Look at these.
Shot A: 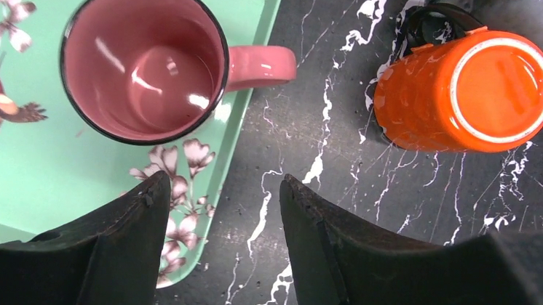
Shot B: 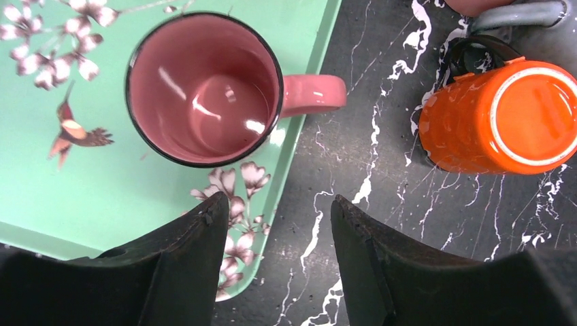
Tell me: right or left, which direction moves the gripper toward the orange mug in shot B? right
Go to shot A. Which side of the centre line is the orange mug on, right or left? right
